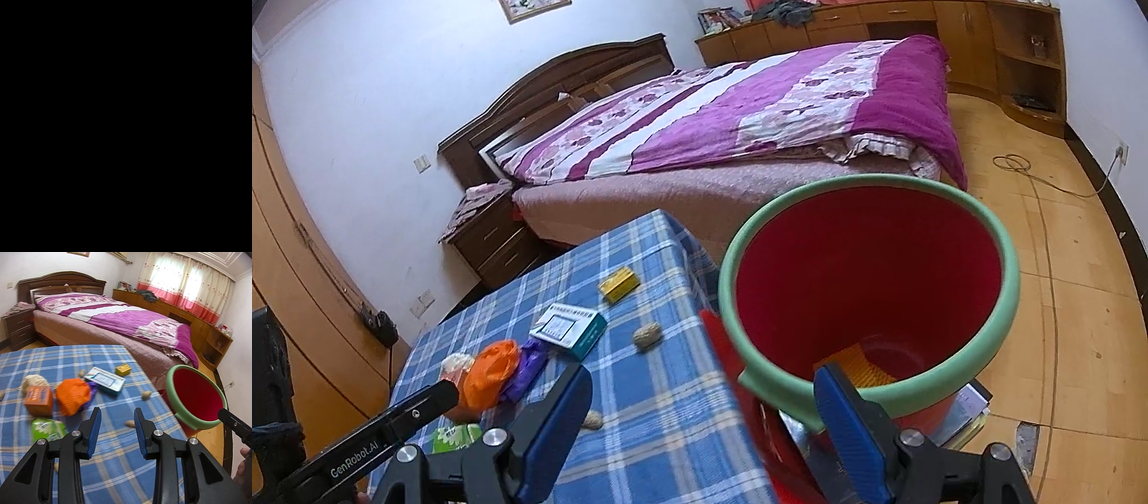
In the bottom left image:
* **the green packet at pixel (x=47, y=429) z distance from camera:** 15cm
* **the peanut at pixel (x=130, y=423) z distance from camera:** 22cm
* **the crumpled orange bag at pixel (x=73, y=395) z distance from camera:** 18cm
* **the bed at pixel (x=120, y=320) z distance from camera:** 88cm
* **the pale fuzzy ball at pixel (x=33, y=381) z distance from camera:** 19cm
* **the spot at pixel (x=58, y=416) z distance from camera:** 20cm
